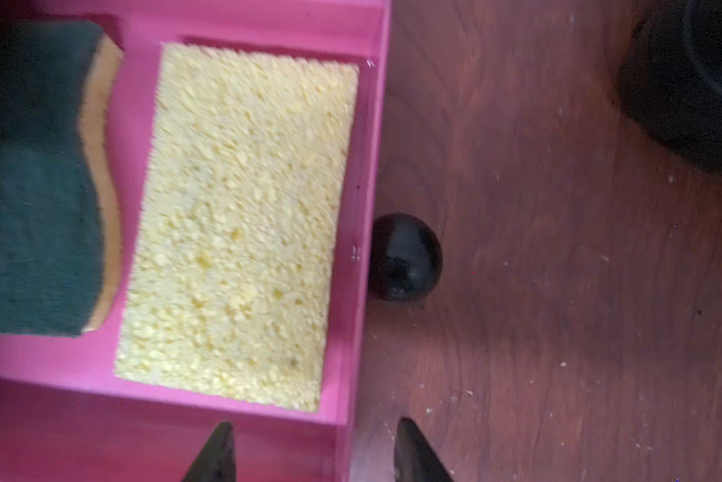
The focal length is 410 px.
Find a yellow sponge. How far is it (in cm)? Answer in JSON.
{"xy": [222, 331], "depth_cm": 15.3}
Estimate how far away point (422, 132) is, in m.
0.177
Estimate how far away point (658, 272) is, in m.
0.165
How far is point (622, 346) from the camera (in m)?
0.163
